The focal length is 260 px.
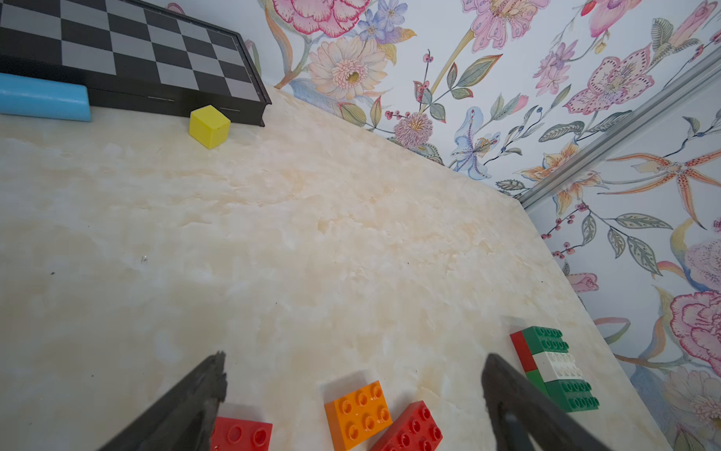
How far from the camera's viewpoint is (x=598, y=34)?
48.9 centimetres

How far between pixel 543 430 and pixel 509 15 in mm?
573

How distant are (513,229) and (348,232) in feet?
1.589

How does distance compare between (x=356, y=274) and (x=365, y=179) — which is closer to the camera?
(x=356, y=274)

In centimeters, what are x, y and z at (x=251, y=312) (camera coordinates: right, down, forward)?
(-9.7, 7.2, 23.4)

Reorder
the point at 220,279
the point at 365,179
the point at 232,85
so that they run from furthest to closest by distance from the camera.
1. the point at 365,179
2. the point at 232,85
3. the point at 220,279

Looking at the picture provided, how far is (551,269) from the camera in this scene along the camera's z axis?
625mm

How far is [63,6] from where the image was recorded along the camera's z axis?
261 millimetres

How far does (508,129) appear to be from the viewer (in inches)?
24.64

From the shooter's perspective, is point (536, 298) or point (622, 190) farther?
point (622, 190)

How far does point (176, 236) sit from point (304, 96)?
14.19 inches

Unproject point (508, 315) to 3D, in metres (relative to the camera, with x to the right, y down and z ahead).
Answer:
(0.237, 0.135, 0.433)

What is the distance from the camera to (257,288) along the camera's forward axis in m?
0.248

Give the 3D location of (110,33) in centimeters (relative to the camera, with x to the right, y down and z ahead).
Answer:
(-26.9, -19.4, 27.5)

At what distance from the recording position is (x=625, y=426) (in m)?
0.433

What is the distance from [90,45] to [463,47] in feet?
1.704

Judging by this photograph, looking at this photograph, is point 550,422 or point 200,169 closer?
point 550,422

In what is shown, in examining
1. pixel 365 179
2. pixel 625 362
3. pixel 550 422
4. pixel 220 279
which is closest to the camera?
pixel 550 422

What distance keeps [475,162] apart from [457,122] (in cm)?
14.4

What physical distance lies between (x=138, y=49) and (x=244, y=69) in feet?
0.390

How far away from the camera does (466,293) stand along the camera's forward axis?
1.344 feet

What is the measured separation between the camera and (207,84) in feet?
1.010

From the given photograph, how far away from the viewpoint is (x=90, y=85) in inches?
9.65
